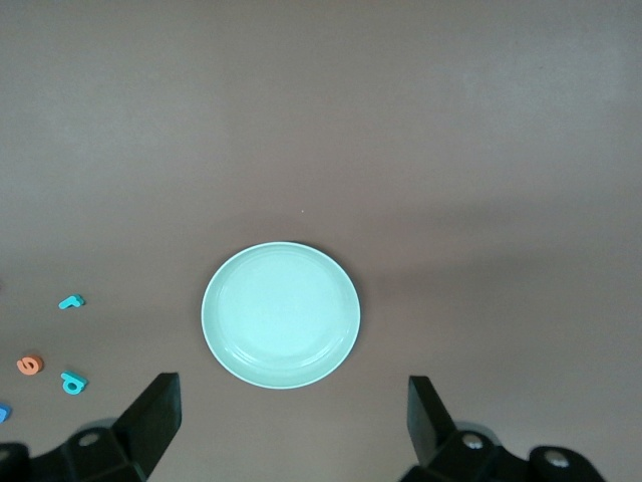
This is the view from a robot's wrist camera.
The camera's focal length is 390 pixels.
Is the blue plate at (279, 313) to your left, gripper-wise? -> Yes.
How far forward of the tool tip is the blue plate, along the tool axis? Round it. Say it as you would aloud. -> Thirteen inches.
